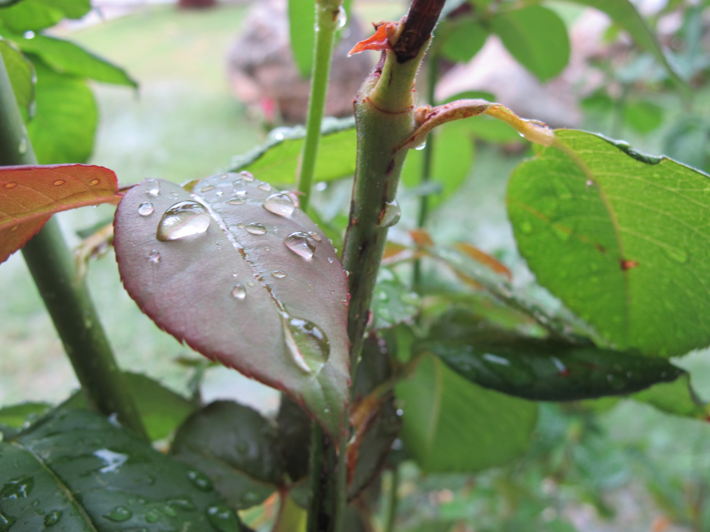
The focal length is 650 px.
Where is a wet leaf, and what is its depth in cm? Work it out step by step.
Location: (241, 283)
Endpoints: (133, 188), (346, 377)
Apparent span = √((346 − 133)² + (377 − 188)²) = 285 px
Physical span ≈ 3.8 cm
Distance from the camera = focal length × physical span ÷ apparent span = 650 × 3.8 ÷ 285 = 8.7 cm
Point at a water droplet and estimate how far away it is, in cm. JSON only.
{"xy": [306, 344], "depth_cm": 8.0}
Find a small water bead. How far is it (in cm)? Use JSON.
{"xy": [183, 221], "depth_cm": 9.4}
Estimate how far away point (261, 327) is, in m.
0.08
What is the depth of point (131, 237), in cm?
9.0
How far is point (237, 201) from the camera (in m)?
0.10
